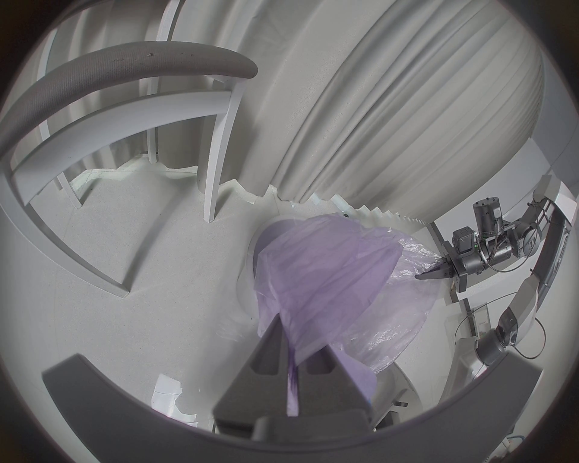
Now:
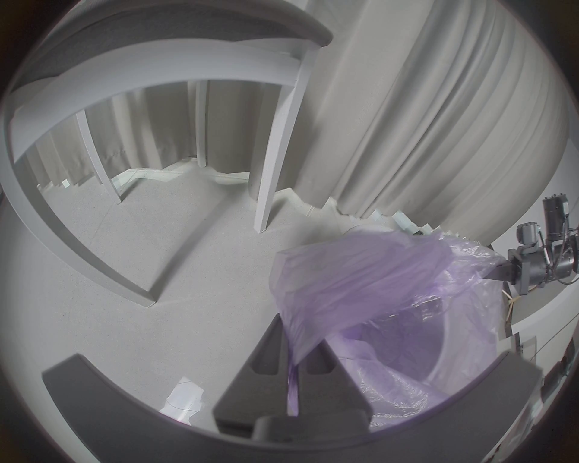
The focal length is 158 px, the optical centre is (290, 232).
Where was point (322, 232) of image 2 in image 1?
[264, 218]
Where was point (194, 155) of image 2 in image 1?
[145, 151]
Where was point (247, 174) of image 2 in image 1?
[195, 168]
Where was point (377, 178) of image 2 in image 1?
[310, 170]
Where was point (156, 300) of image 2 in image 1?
[129, 290]
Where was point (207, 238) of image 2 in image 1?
[164, 231]
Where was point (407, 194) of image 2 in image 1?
[342, 181]
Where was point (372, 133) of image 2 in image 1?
[306, 131]
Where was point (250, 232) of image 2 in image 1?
[201, 222]
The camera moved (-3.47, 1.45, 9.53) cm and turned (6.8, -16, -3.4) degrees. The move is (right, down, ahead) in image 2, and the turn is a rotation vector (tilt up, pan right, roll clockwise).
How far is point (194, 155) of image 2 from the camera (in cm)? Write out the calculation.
In image 1: (145, 151)
Lens distortion: too large to triangulate
Estimated depth ≈ 52.4 cm
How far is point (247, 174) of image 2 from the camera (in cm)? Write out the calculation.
In image 1: (195, 168)
Lens distortion: too large to triangulate
Estimated depth ≈ 56.1 cm
